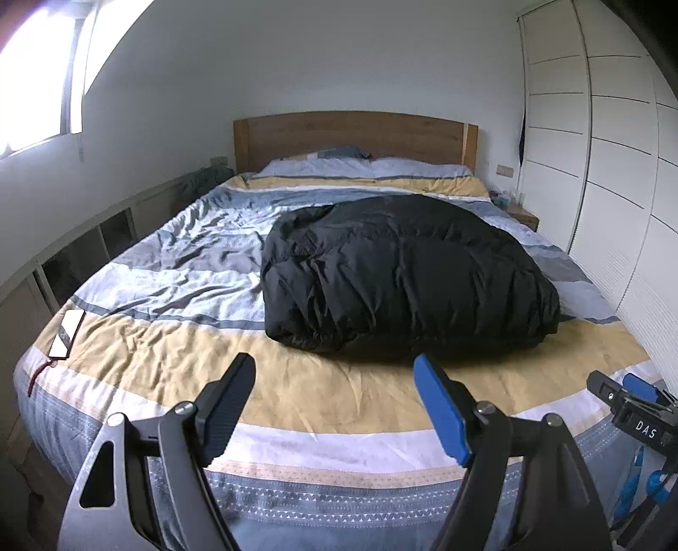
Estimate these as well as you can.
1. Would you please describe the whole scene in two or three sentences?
A bedroom is seen through a wide-angle camera, with a large bed covered in striped blue, white and tan bedding and a wooden headboard against a pale wall. A puffy black item, which looks like a folded padded jacket, lies on the bed, and a phone with a red strap rests near the left edge. There is a bright window on the left, white wardrobe doors on the right, and the open gripper jaws are in the foreground.
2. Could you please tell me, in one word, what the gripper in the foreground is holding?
Nothing
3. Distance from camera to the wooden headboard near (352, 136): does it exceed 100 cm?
Yes
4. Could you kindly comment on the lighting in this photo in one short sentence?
Bright daylight from the window on the left is overexposed, while the rest of the room is more softly lit.
